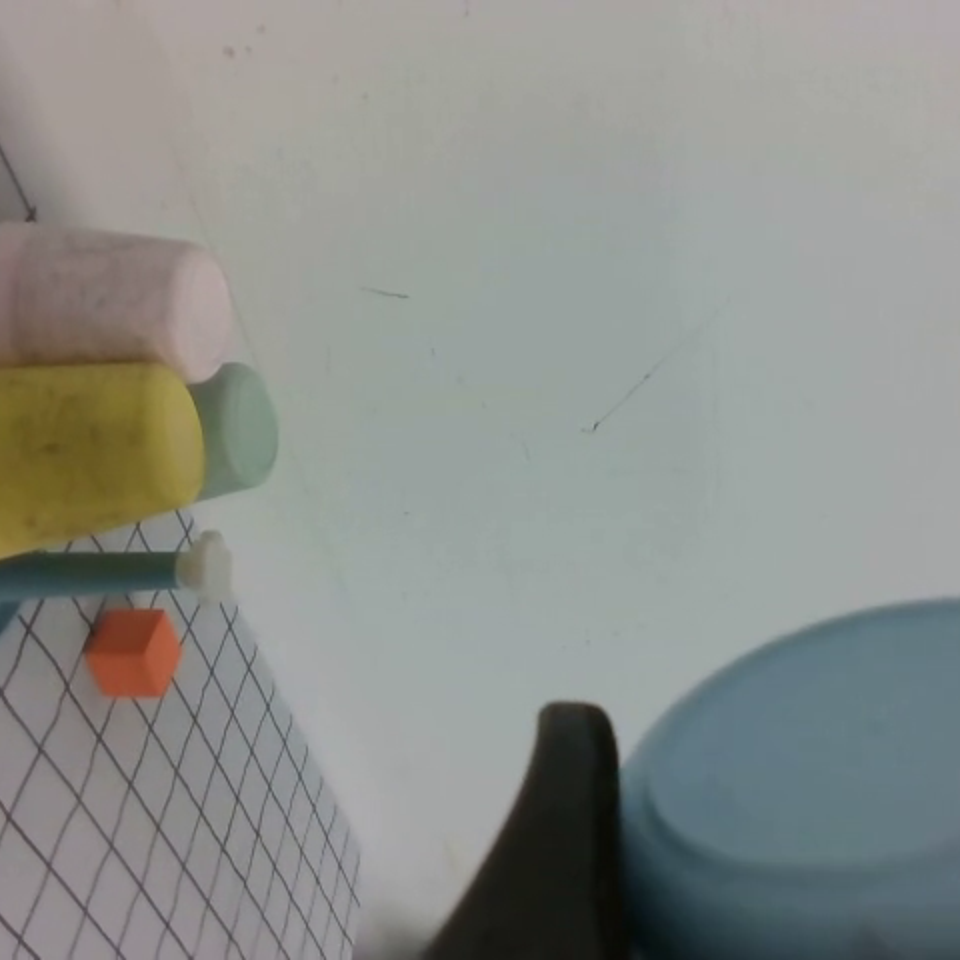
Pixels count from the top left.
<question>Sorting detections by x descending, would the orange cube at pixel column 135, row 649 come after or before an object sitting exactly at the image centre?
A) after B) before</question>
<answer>A</answer>
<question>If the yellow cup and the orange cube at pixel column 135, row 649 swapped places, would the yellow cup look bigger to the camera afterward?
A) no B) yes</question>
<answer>A</answer>
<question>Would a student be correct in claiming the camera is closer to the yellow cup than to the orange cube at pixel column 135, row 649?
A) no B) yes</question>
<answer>B</answer>
